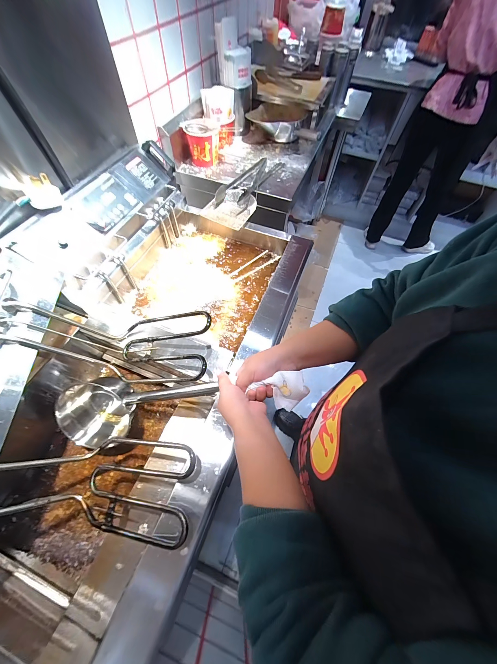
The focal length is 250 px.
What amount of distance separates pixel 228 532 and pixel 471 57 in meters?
2.244

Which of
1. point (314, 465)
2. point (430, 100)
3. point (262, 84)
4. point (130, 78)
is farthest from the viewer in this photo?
point (430, 100)

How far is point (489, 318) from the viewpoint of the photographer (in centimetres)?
17.7

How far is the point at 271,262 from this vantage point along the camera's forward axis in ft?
2.701

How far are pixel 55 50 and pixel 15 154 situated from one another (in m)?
0.279

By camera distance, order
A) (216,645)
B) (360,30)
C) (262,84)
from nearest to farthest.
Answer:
(216,645)
(262,84)
(360,30)

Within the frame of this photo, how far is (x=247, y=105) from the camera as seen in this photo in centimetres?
100.3

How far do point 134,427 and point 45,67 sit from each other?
2.932 ft

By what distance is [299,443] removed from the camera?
37.5 cm

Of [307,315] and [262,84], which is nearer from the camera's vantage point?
[262,84]

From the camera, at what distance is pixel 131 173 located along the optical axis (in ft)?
2.225

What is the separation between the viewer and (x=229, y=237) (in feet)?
2.814

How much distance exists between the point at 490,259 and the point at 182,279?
2.322ft

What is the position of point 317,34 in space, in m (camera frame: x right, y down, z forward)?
(0.347, -1.487, 1.232)

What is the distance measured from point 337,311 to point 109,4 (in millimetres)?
1009

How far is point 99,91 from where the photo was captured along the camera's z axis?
0.634 meters

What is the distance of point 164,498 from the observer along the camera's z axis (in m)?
0.515

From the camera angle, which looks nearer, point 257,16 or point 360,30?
point 257,16

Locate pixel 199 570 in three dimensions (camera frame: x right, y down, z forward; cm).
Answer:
(-18.2, 88.5, 91.6)

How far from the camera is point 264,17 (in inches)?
45.28

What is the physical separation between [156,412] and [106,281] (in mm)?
368

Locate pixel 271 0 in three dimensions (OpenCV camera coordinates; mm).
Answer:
(109, -1547, 1151)
